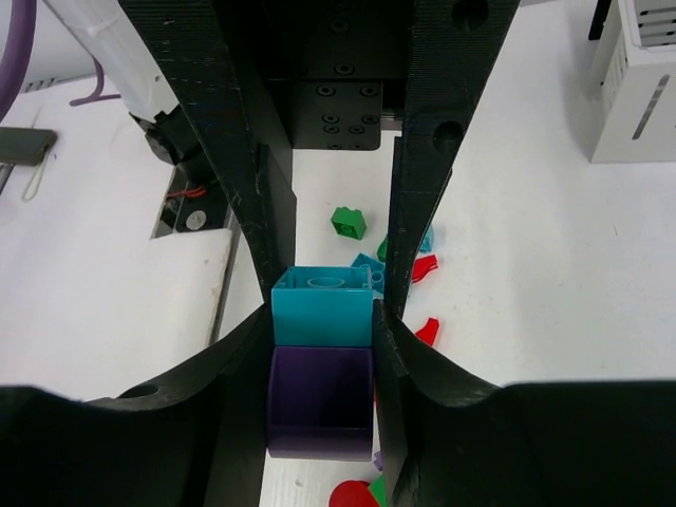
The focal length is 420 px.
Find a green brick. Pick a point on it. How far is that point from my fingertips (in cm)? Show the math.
Where the fingertips would meet: at (325, 310), depth ≈ 14.9 cm
Green brick: at (349, 221), depth ≈ 46.9 cm
Ahead = object depth - fingertip depth = 46.9 - 14.9 = 32.0 cm
Right of the fingertips ≈ 1.5 cm
Down from the fingertips ≈ -5.9 cm
Distance = √(ahead² + right² + down²) = √(32.0² + 1.5² + (-5.9)²) = 32.6 cm
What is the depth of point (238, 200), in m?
0.14
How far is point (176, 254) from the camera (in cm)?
55.6
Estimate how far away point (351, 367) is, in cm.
13.3
